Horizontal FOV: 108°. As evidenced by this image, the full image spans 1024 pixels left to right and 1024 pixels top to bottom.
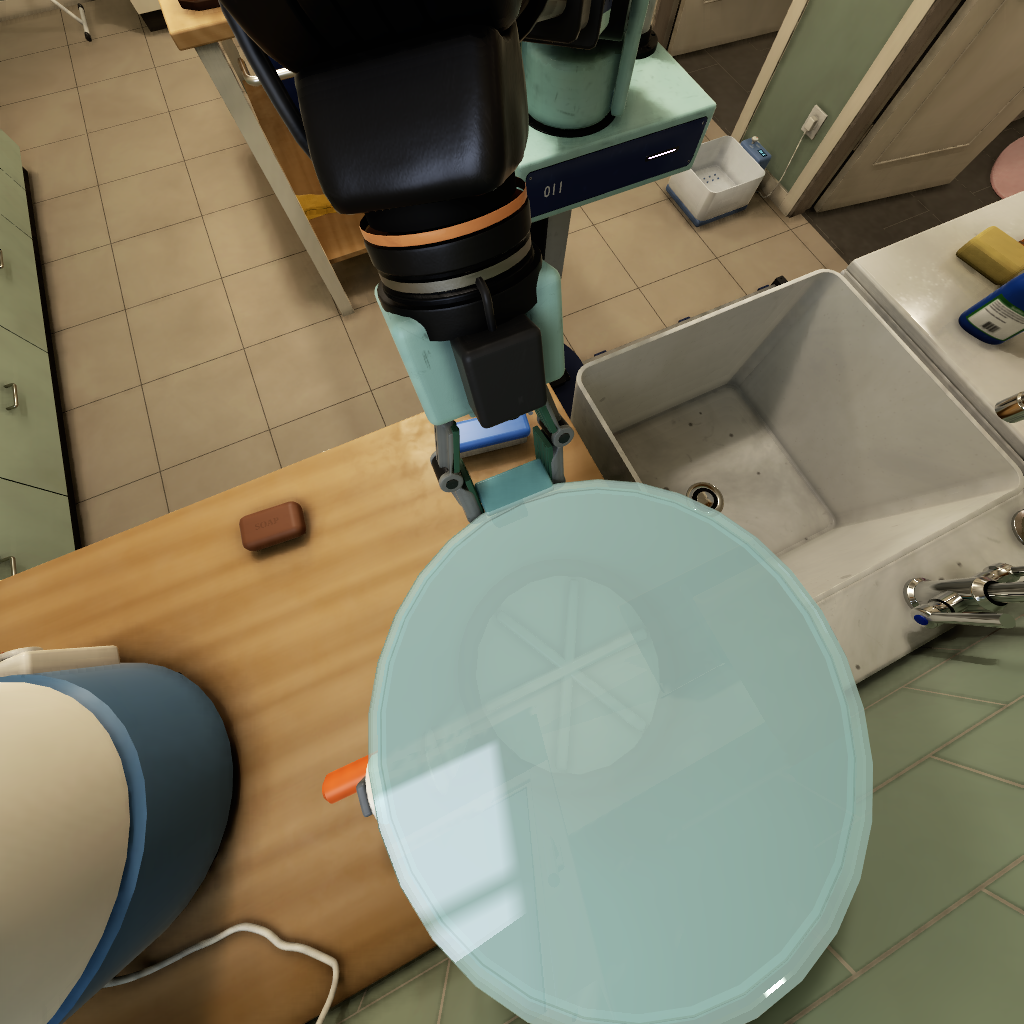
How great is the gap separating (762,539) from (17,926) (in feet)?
3.683

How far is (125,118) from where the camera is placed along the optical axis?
2092mm

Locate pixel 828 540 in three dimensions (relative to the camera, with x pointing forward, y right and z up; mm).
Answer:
(782, 675, -61)

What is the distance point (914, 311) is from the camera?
0.673 metres

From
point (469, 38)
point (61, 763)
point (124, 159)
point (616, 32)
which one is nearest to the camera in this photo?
point (469, 38)

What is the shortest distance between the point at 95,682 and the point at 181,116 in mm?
3329

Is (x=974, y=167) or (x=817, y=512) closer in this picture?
(x=817, y=512)

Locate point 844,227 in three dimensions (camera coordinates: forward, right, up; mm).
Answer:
(1877, 1703, 1457)

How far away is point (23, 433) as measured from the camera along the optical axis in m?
1.308

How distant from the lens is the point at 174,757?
369mm

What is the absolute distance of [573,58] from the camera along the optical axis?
49.5 cm

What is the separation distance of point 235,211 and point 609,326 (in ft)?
6.605

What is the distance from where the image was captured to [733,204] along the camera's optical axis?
1.823 m

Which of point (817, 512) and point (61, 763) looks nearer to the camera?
point (61, 763)

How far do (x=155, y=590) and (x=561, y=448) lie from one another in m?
0.599

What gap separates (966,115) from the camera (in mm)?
1622

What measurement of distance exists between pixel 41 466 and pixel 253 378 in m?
0.758

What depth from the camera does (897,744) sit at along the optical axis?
0.371 meters

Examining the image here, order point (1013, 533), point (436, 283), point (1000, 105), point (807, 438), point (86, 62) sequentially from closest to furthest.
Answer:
point (436, 283) → point (1013, 533) → point (807, 438) → point (1000, 105) → point (86, 62)

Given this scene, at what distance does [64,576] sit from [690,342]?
3.486 ft

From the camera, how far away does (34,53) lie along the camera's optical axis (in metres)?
2.257

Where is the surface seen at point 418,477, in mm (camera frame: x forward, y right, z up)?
(547, -139, 51)
